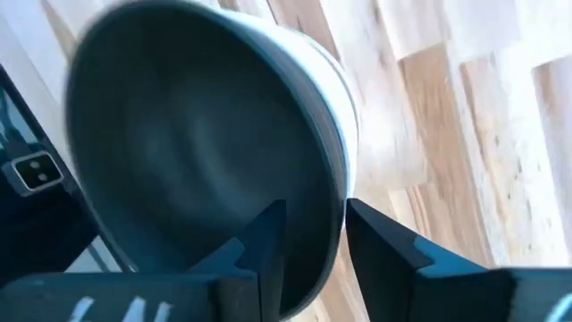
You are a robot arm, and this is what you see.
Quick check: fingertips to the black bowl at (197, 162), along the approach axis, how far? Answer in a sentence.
The axial distance from the jaws to the black bowl at (197, 162) is 5.6 centimetres.
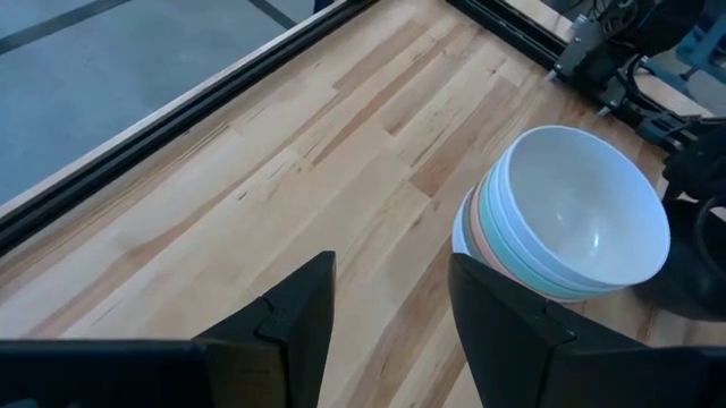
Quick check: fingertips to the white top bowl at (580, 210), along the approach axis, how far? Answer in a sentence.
The axial distance from the jaws to the white top bowl at (580, 210) is 23.4 centimetres.
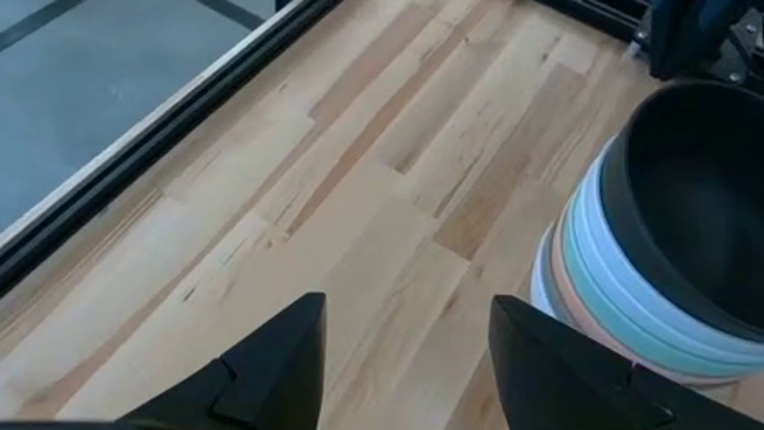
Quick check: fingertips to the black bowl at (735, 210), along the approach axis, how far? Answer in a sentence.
The axial distance from the jaws to the black bowl at (735, 210) is 21.5 centimetres.
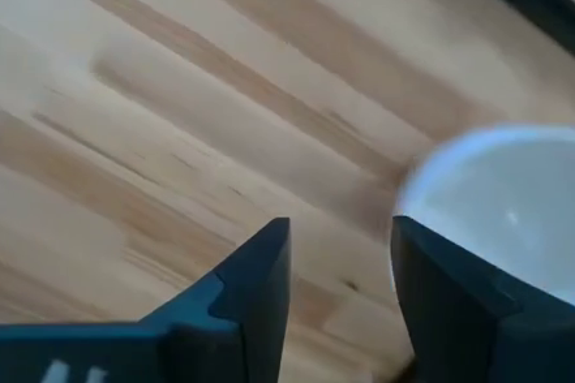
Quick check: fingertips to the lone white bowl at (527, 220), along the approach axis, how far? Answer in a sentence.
The axial distance from the jaws to the lone white bowl at (527, 220) is 18.4 centimetres.
